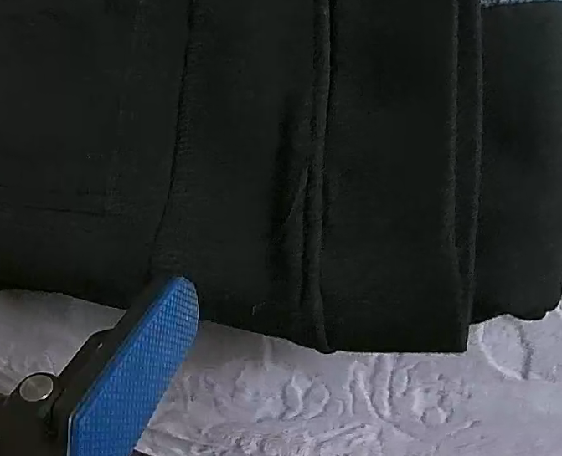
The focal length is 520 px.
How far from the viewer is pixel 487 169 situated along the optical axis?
158 mm

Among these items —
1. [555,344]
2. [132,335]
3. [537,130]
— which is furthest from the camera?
[555,344]

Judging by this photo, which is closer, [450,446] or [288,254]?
[288,254]

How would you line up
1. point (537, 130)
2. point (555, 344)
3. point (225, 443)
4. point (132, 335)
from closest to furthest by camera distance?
point (132, 335) → point (537, 130) → point (555, 344) → point (225, 443)

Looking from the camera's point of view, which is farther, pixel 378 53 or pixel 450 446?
pixel 450 446

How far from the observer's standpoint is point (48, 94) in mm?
200

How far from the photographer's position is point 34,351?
27.0cm

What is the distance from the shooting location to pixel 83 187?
19.6 cm

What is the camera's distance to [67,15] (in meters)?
0.196

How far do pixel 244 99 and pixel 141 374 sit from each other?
10.9 cm

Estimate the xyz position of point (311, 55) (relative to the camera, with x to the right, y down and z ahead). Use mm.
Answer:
(9, -58, 167)

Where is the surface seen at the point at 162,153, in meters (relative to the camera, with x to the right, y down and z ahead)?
(-0.045, -0.026, 0.188)

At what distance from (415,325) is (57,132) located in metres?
0.158

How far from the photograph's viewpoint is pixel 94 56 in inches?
7.68

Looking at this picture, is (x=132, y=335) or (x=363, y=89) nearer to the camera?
(x=132, y=335)

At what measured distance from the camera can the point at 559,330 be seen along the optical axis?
0.609 feet

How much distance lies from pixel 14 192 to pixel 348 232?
148 mm

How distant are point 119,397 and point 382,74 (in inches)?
4.91

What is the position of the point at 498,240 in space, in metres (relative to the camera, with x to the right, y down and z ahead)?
(0.072, 0.006, 0.161)

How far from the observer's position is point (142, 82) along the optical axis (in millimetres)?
191

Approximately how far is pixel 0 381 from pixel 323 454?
0.235 metres

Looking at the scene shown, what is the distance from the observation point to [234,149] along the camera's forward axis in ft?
0.584

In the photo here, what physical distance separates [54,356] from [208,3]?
0.204 metres
